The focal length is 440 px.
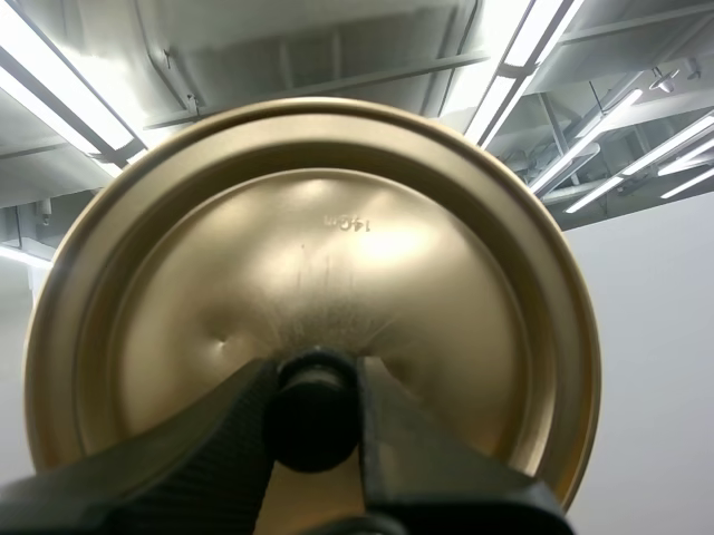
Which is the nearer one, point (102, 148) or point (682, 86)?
point (102, 148)

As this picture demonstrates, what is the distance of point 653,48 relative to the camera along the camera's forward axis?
2.30 metres

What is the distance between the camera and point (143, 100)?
198.6 cm

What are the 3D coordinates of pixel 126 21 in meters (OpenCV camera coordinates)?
(-0.916, -0.943, 1.650)

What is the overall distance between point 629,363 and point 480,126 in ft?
7.77

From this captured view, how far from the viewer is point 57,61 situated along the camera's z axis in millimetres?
1507

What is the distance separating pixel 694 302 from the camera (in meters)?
0.36

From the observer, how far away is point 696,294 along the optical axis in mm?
361

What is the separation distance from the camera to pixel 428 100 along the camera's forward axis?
2.40m

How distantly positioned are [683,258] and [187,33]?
1917 mm

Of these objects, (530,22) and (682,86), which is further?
(682,86)

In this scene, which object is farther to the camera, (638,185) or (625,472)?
(638,185)

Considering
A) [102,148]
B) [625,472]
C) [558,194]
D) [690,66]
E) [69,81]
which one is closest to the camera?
[625,472]

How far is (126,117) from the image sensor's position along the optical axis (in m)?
2.04

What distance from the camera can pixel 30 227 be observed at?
3.01 meters

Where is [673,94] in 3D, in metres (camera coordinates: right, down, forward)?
(2.143, -1.200, 2.985)

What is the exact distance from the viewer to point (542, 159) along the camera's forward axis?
401.8 centimetres

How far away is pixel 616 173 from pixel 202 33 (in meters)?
3.86

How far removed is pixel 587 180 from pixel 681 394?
463.6 centimetres

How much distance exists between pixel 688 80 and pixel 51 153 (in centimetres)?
389.6

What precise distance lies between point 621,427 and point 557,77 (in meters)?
2.46

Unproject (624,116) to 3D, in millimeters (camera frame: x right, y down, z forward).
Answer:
(1891, -1097, 3136)

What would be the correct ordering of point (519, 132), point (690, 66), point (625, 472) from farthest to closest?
point (519, 132)
point (690, 66)
point (625, 472)
